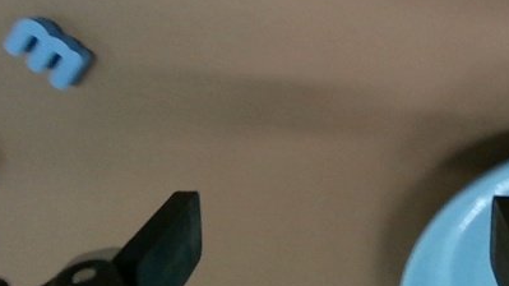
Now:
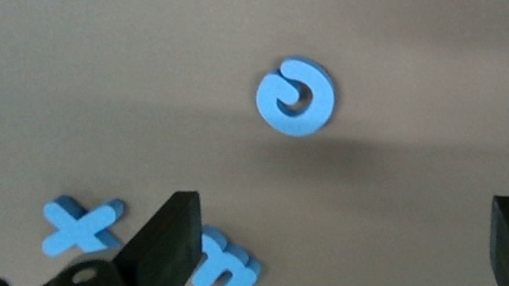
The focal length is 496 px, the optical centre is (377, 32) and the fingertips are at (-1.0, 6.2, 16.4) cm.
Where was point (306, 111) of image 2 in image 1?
out of view
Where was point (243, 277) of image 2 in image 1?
[70, 60]
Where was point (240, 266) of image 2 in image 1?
[67, 49]
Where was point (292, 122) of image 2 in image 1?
out of view
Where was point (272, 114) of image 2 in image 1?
out of view
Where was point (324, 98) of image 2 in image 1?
out of view
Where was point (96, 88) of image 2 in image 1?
out of view
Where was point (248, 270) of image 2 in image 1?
[74, 53]
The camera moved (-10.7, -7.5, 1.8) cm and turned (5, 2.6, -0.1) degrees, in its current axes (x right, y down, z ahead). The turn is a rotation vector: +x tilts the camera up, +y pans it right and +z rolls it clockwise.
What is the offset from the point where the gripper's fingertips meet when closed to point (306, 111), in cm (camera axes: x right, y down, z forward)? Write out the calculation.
Match in image 1: out of view, so can't triangulate
Depth ≈ 20.9 cm
Right of the camera = (x − centre x) × depth / focal length = (306 − 377) × 20.9 / 496 = -3.0 cm
Down from the camera = (y − centre y) × depth / focal length = (111 − 32) × 20.9 / 496 = 3.3 cm
Offset = (right, down, depth) − fingertips = (-3.0, 3.3, 20.9) − (-1.0, 6.2, 16.4) = (-2.0, -2.9, 4.5) cm
Would closing now pinch that exact spot? no
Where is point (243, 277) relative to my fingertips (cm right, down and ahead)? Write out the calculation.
Match in image 1: (70, 60)
Lens distortion: small
With the camera's turn undone = (70, 60) rotated by (-5, -2.6, 0.1) degrees = (35, 105)
Parallax in x = 35 − 243 = -208 px
Pixels from centre = 35 − 377 = -342 px
Depth = (focal length × move right − pixels from centre × move ahead) / parallax = (496 × (-10.7) − (-342) × 1.8) / (-208) = (-5307.2 − (-615.6)) / (-208) = -4691.6 / (-208) = 22.6 cm
Right of the camera = (x − centre x) × depth / focal length = (243 − 377) × 22.6 / 496 = -6.1 cm
Down from the camera = (y − centre y) × depth / focal length = (277 − 32) × 22.6 / 496 = 11.2 cm
Offset = (right, down, depth) − fingertips = (-6.1, 11.2, 22.6) − (-1.0, 6.2, 16.4) = (-5.1, 5.0, 6.2) cm
Would closing now pinch that exact spot? no
